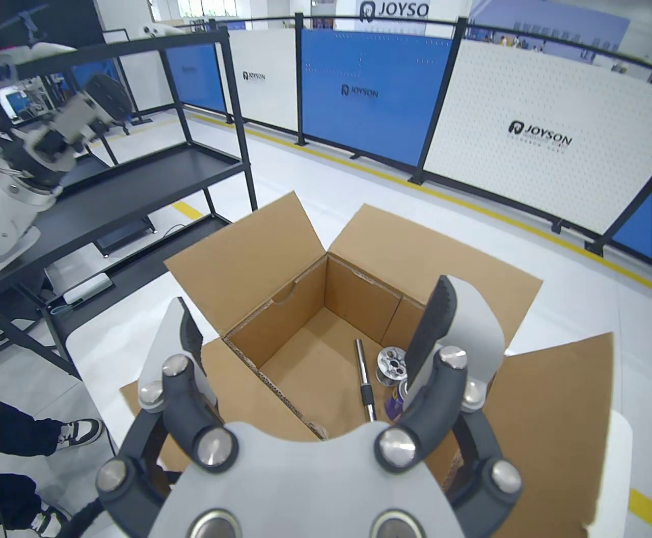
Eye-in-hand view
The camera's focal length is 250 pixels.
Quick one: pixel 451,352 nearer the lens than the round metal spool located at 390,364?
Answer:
Yes.
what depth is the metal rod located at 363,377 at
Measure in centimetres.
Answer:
43.1 centimetres from the camera.
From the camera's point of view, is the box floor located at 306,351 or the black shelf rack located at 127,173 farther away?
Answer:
The black shelf rack, I'd say.
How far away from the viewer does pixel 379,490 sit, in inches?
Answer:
2.2 inches from the camera.
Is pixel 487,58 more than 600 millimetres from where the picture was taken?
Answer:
Yes.
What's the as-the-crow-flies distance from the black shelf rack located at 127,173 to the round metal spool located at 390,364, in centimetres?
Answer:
Around 93.9 centimetres, point to point.
